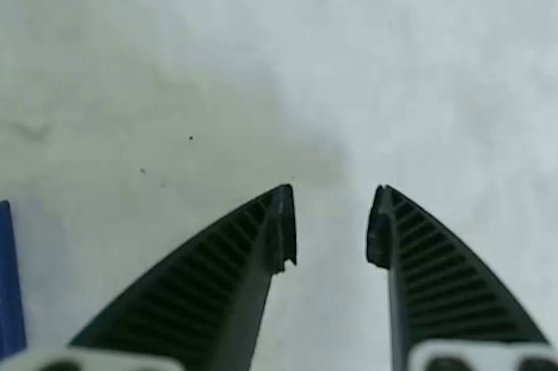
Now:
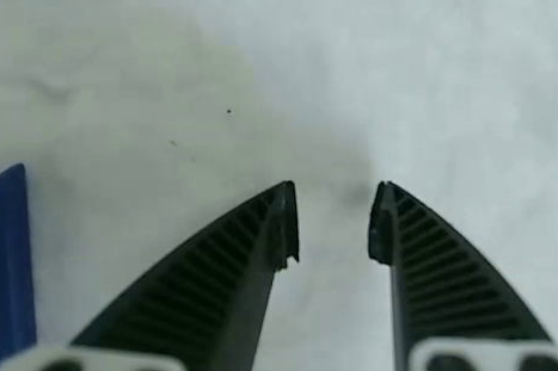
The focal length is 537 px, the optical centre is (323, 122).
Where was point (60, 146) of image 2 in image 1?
[42, 181]
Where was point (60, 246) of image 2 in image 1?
[47, 276]
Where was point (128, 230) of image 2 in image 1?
[110, 256]
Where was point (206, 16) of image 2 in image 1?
[168, 52]
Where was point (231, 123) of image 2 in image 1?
[198, 148]
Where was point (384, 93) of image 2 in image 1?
[335, 109]
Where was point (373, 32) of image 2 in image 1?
[320, 55]
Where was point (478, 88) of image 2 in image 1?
[420, 98]
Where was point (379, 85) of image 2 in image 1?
[330, 102]
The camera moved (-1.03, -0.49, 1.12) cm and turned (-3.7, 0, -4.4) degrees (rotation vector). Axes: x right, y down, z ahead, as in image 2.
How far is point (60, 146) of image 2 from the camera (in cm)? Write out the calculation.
Match in image 1: (42, 181)
Lens distortion: small
Without the rotation = (42, 181) rotated by (3.7, 0, 4.4) degrees = (41, 125)
Shift in y = 125 − 146 = -21 px
Pixels from centre = 125 − 122 = 3 px
Depth = (focal length × move down − pixels from centre × move ahead) / shift = (537 × (-0.49) − 3 × 1.12) / (-21) = (-263.13 − 3.36) / (-21) = -266.49 / (-21) = 12.7 cm
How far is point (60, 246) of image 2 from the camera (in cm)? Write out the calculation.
Match in image 1: (47, 276)
Lens distortion: small
Without the rotation = (47, 276) rotated by (3.7, 0, 4.4) degrees = (42, 218)
Shift in y = 218 − 246 = -28 px
Pixels from centre = 218 − 122 = 96 px
Depth = (focal length × move down − pixels from centre × move ahead) / shift = (537 × (-0.49) − 96 × 1.12) / (-28) = (-263.13 − 107.52) / (-28) = -370.65 / (-28) = 13.2 cm
